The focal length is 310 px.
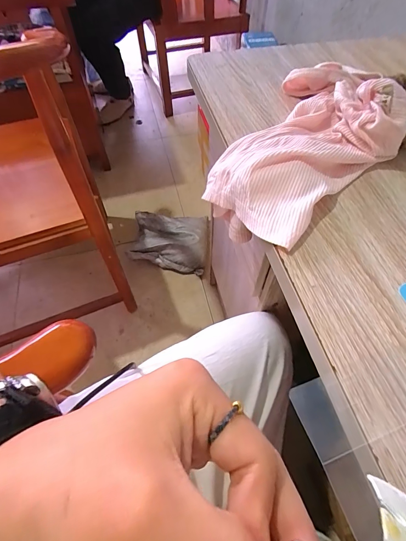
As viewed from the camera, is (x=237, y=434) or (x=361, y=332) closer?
(x=237, y=434)

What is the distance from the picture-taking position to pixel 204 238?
1098 mm

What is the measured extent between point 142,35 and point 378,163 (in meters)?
2.25

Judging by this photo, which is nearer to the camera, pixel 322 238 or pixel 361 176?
pixel 322 238

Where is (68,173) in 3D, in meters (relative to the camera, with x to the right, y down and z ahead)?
(-0.238, -0.176, 0.556)

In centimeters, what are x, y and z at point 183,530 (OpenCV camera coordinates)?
(-0.5, 7.2, 9.9)

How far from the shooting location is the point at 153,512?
0.328 ft

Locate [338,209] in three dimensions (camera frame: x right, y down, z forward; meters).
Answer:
(0.133, -0.060, 0.296)

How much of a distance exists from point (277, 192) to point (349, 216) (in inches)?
2.94

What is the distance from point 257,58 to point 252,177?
293 mm

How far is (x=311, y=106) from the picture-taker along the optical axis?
339 millimetres

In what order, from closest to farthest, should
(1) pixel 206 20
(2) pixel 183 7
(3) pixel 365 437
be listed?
(3) pixel 365 437
(1) pixel 206 20
(2) pixel 183 7

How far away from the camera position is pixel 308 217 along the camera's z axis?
27.4 centimetres

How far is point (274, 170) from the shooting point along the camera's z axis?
29.1cm

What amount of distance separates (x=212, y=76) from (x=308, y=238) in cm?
30.9

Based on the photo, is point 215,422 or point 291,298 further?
point 291,298

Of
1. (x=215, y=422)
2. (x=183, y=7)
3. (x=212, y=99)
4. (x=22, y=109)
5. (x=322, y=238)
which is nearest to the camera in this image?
(x=215, y=422)

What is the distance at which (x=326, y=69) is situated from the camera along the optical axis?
35.8 centimetres

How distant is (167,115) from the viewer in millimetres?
1754

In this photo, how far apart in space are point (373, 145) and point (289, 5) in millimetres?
1294

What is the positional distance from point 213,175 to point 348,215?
5.65 inches

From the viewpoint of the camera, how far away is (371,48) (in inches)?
18.70

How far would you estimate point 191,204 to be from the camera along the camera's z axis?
136.8 cm
